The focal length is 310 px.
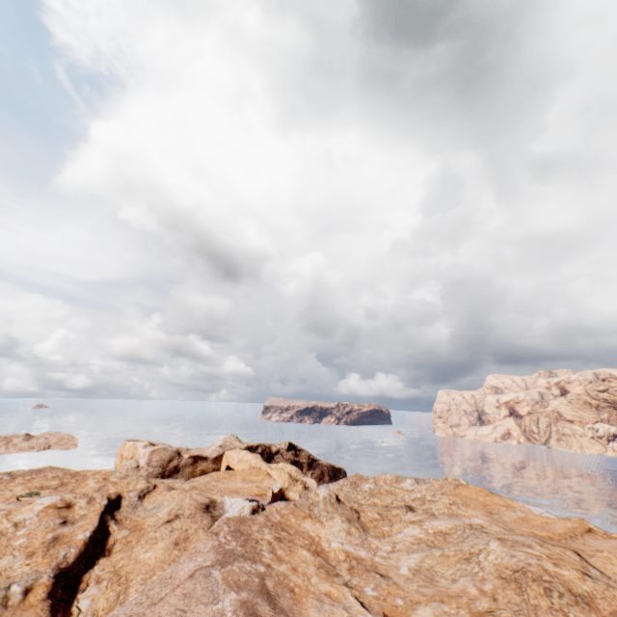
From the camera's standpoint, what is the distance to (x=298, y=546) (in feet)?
77.9

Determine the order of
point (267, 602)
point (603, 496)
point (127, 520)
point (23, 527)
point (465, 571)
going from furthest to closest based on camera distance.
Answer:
point (603, 496) > point (127, 520) > point (23, 527) > point (465, 571) > point (267, 602)

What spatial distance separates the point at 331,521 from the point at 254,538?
28.4ft

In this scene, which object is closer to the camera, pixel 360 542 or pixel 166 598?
pixel 166 598

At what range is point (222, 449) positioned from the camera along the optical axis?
6531cm

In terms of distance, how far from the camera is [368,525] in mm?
29797

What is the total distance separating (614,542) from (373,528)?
785 inches

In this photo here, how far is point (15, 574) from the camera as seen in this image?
67.1ft

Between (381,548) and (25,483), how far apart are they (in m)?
51.1

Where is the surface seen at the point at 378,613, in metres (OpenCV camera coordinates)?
(3.95, 17.25, 17.44)

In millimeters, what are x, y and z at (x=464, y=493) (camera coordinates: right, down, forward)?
(17932, 21263, 35531)

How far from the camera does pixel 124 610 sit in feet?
59.5

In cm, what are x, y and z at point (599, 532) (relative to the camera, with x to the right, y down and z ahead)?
(2713, 2092, 2880)

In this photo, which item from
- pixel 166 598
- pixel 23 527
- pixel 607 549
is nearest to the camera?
pixel 166 598

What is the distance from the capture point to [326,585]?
19062 mm

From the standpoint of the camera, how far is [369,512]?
32312 mm

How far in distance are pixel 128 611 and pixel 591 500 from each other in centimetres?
10100

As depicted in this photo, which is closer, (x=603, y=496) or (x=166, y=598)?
(x=166, y=598)

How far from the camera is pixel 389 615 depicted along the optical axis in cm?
1741

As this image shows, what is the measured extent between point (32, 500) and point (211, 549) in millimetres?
31236

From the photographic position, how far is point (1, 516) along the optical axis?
27266mm

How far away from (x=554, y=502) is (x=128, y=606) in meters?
90.3
